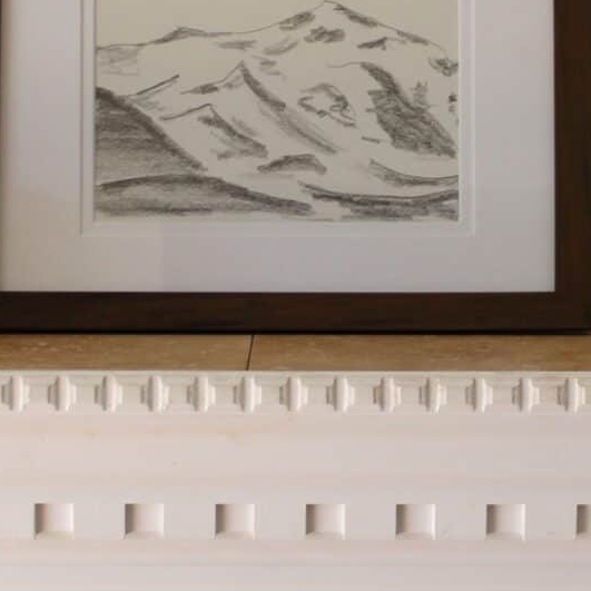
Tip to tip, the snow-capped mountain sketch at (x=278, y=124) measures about 19.2 centimetres.
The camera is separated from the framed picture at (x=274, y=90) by 111.4 centimetres.
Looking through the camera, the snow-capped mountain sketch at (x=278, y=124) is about 111.4 centimetres away.
